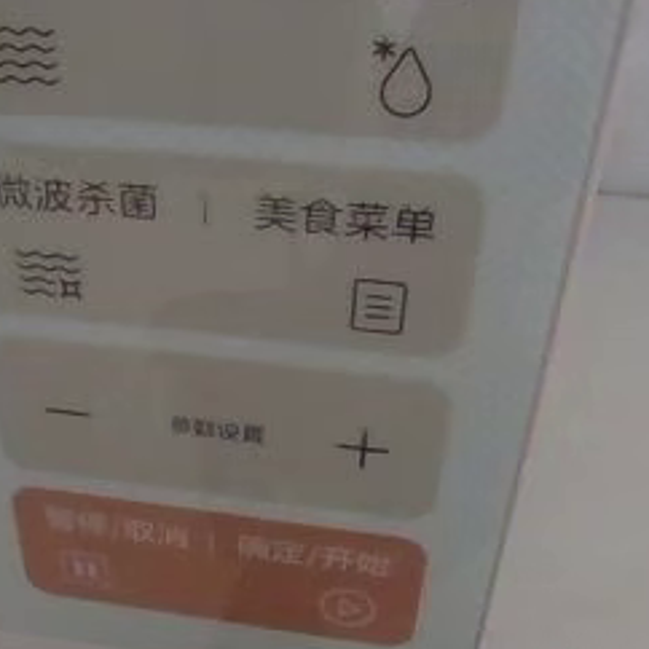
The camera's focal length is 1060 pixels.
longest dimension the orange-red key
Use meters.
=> Probably 0.058m.
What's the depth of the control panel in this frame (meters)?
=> I'd say 0.118m.
